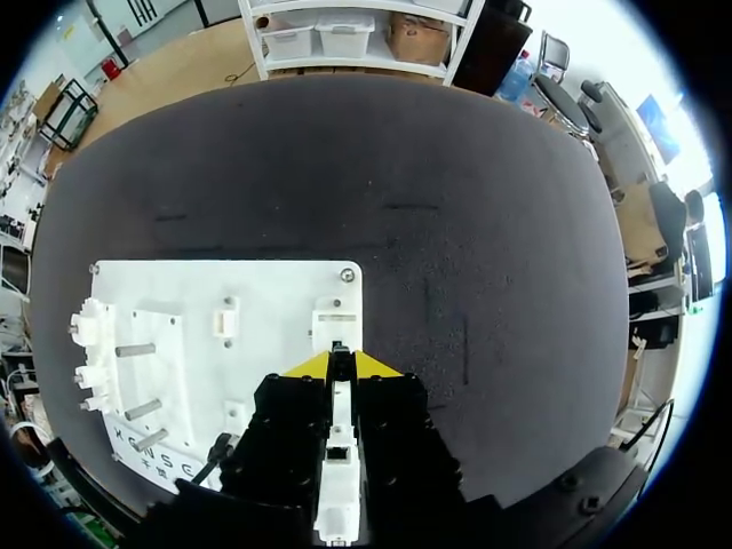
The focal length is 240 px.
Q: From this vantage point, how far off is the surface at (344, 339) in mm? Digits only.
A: 137
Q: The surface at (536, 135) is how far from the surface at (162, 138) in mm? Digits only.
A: 478
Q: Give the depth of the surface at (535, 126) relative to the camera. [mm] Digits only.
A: 225
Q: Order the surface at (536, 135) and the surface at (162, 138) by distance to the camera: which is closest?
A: surface at (162, 138)
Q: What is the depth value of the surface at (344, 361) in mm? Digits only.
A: 107
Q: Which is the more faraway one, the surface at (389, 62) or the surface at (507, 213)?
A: surface at (389, 62)
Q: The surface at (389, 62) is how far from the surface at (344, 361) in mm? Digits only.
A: 1408
